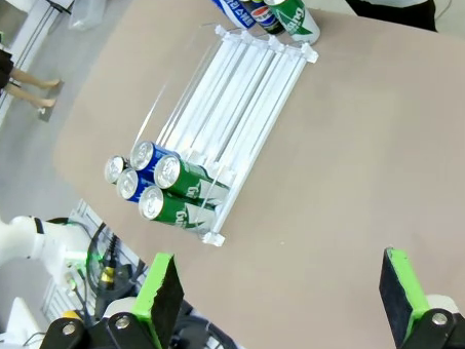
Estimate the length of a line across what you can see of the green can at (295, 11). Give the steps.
Actual size ≈ 4.9 cm
Endpoints: (281, 22), (304, 5)
Size in the image = √((304 − 281)² + (22 − 5)²) = 29 px
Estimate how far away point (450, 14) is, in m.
1.531
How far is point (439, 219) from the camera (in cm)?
48.2
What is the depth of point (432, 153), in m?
0.516
